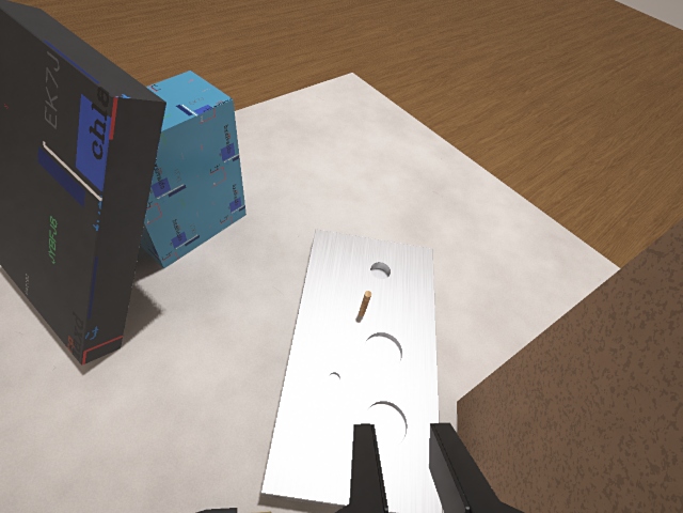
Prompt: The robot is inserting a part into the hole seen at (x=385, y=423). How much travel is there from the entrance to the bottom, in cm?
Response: 0.5 centimetres

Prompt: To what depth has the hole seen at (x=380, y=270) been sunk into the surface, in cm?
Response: 0.8 centimetres

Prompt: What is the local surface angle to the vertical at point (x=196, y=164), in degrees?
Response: 0 degrees

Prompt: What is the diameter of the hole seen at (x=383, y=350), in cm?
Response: 2.6 centimetres

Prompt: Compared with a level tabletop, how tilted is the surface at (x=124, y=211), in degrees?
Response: 90 degrees

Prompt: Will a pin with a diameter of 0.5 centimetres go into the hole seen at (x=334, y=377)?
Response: Yes

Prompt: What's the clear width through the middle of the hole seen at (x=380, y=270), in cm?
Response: 1.5 centimetres

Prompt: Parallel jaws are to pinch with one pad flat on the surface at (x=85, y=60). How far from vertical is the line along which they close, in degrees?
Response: 27 degrees

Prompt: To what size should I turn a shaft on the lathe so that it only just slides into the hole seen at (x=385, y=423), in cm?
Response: 2.6 centimetres

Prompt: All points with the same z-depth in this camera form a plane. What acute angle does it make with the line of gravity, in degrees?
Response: 53 degrees

